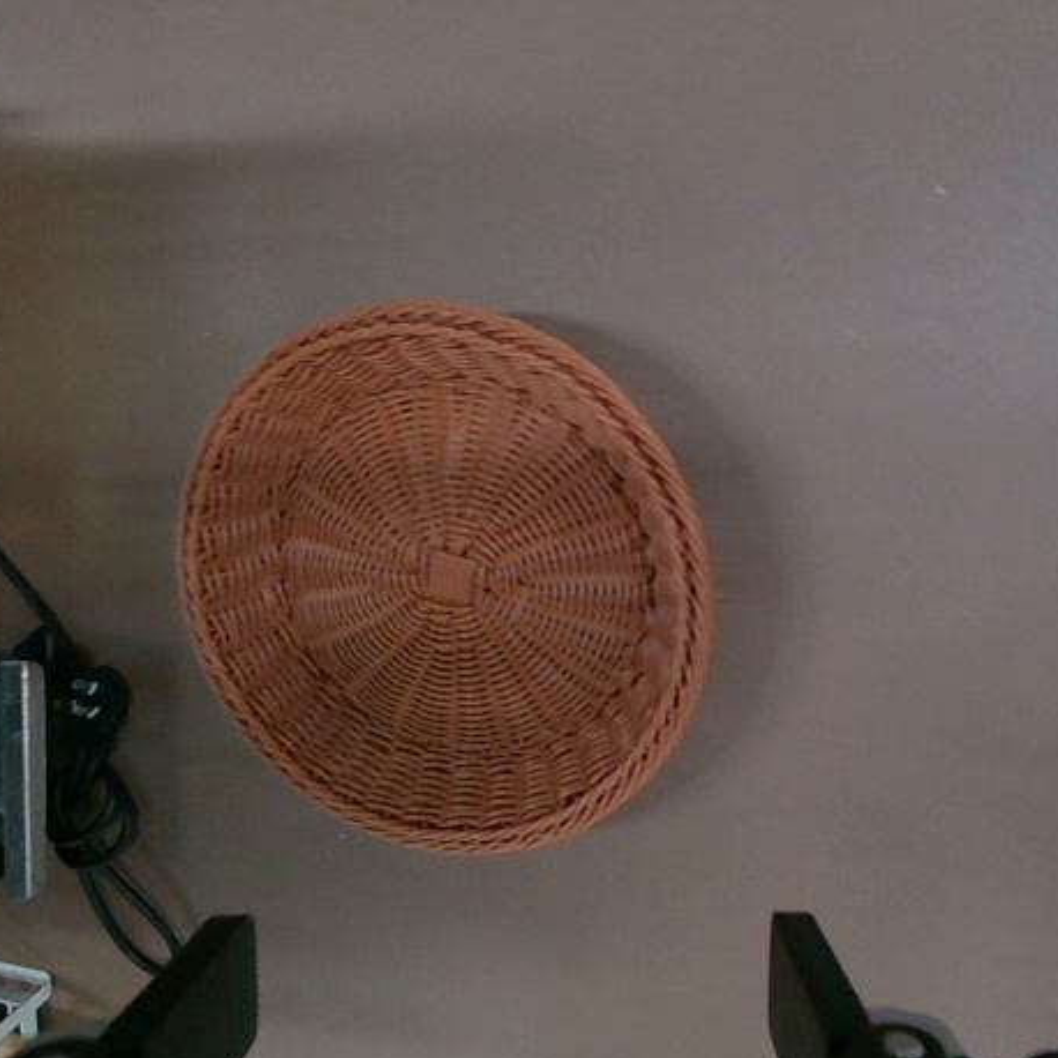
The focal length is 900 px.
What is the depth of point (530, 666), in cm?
51.0
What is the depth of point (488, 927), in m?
0.569
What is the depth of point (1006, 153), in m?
0.415
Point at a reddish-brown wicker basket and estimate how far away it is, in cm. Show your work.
Position in the image: (449, 578)
Edge pixels: (445, 303), (445, 848)
Span in pixels = 848 - 303 = 545 px
Physical span: about 28.9 cm
Depth = focal length * physical span / span in pixels = 900 * 28.9 / 545 = 47.7 cm
